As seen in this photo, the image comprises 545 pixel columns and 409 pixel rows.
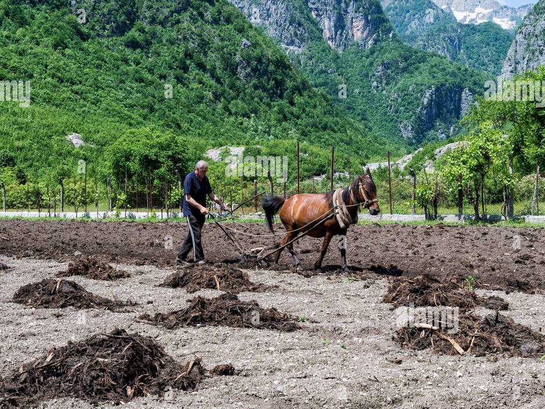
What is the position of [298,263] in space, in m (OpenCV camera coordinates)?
(0.59, 1.35, 13.13)

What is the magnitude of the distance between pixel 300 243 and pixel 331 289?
6.81 meters

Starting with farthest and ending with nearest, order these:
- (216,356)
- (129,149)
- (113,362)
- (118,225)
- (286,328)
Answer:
(129,149), (118,225), (286,328), (216,356), (113,362)

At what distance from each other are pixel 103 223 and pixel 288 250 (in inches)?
703

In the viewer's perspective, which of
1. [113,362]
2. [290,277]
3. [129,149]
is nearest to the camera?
[113,362]

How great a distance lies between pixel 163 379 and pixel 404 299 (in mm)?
4857

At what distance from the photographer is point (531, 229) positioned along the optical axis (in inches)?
852

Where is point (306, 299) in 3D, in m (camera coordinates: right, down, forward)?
(0.60, 1.67, 10.14)

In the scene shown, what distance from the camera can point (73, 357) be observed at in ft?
19.7

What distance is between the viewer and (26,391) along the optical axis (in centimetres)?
551

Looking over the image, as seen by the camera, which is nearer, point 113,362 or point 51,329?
point 113,362

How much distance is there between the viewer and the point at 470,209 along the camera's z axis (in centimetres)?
3103

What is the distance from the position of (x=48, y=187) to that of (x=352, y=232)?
27.3 meters

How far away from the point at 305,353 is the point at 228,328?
1557 millimetres

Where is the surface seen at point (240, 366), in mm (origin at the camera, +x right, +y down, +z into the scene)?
(-362, 1816, 6450)

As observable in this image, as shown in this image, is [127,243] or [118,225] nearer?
[127,243]

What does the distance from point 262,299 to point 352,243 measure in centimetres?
829

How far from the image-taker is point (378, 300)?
392 inches

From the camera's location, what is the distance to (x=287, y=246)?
44.1 ft

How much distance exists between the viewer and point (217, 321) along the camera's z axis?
8316 millimetres

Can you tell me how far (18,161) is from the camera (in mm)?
78684

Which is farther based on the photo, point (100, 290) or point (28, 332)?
point (100, 290)

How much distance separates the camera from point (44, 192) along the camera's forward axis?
1852 inches
